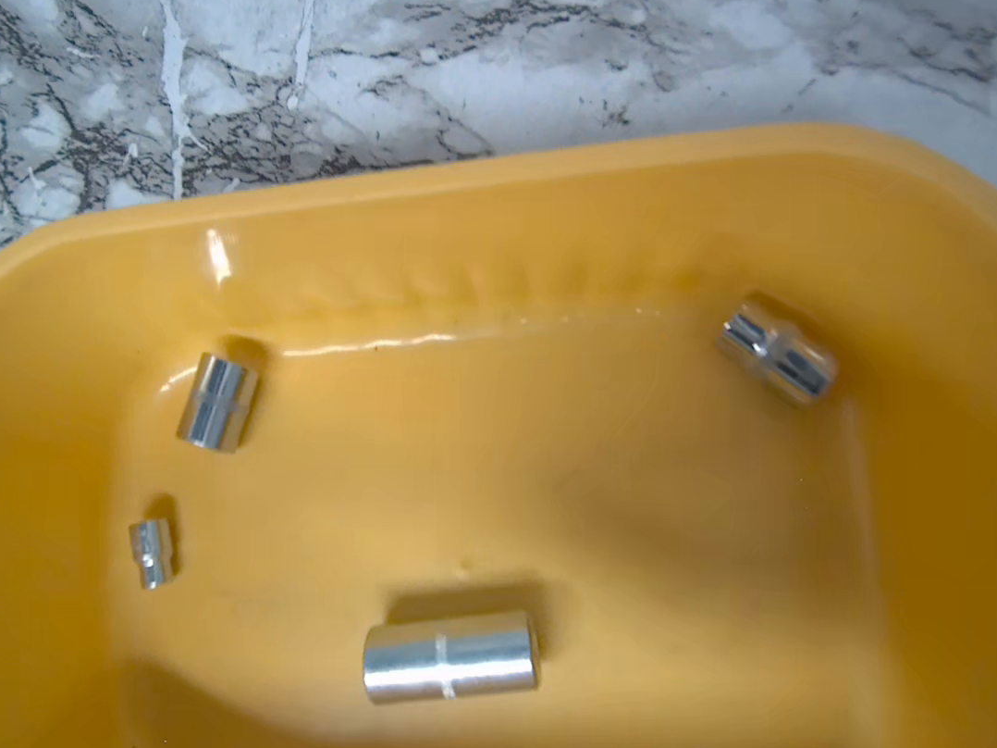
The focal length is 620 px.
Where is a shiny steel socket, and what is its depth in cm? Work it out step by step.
Pixel: (459, 657)
Endpoints: (364, 667), (535, 649)
Size in the image = sqrt((535 - 364)**2 + (667 - 649)**2) = 172 px
Physical size ~ 4.7 cm
Distance from the camera = focal length * physical size / size in the image = 620 * 4.7 / 172 = 16.9 cm
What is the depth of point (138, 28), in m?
0.22
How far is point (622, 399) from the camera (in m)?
0.18
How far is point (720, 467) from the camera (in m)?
0.17
